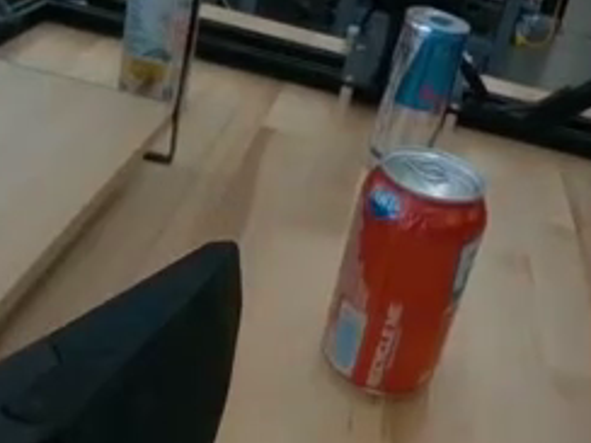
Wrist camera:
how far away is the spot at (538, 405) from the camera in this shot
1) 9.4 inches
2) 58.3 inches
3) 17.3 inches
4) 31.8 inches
3
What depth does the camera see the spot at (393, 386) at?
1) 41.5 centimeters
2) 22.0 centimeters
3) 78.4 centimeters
1
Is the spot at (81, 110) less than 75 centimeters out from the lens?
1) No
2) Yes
2
